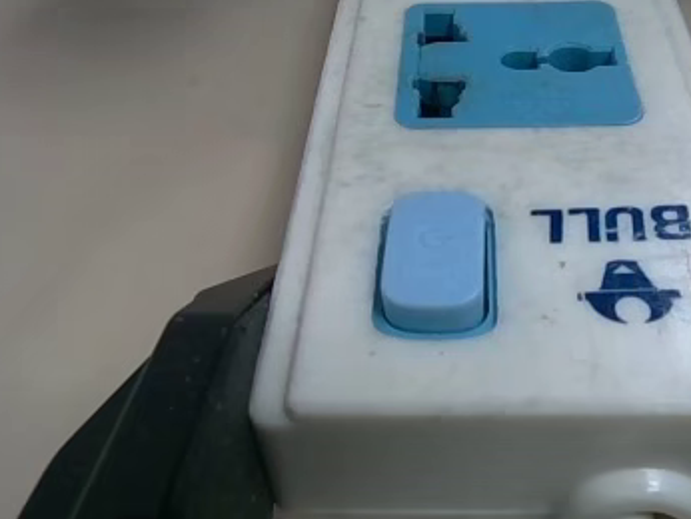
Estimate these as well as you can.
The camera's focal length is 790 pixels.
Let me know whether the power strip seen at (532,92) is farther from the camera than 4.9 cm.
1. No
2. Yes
2

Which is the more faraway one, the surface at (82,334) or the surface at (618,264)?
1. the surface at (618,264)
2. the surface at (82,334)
2

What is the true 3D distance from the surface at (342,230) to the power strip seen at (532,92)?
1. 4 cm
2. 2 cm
1

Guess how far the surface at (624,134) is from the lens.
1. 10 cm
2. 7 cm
1

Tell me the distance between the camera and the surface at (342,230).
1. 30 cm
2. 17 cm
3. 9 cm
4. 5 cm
3

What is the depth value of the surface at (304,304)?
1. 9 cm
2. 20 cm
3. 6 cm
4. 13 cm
1

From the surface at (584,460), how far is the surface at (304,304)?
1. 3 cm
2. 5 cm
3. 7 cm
1

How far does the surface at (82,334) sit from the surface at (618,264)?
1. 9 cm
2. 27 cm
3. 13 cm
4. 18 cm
1

